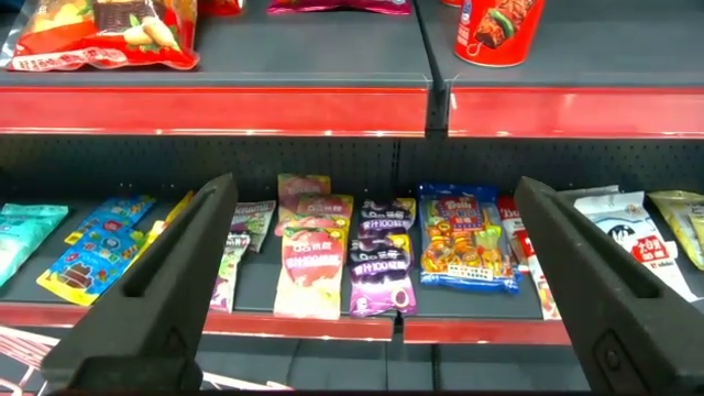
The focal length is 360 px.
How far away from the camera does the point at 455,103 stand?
293mm

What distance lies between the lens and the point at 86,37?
0.312 m

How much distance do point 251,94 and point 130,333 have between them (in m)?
0.258

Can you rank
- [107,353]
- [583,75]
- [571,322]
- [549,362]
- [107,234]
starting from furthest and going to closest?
[549,362]
[107,234]
[583,75]
[571,322]
[107,353]

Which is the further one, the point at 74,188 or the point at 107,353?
the point at 74,188

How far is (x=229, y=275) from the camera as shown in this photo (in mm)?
623

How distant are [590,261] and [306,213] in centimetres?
65.2

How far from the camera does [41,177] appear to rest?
30.93 inches

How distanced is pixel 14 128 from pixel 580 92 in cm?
49.2

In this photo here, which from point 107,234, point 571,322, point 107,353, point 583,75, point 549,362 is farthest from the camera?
point 549,362

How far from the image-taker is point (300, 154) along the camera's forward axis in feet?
2.376

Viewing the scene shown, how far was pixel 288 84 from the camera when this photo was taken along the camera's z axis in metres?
0.291

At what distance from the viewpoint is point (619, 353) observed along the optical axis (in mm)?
78

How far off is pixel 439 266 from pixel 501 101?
0.384m

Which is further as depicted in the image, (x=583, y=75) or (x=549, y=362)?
(x=549, y=362)

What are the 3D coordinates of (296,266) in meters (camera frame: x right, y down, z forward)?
(-0.102, 0.106, 0.630)

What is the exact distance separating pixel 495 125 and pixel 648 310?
239mm

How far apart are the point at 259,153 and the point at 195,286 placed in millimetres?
665

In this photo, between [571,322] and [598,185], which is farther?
[598,185]

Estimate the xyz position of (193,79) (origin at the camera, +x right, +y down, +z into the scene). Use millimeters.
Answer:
(-136, -107, 298)

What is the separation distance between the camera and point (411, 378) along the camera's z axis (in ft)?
3.010

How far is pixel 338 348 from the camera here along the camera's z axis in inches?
38.07

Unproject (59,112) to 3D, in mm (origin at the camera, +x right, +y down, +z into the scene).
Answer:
(-265, -85, 316)
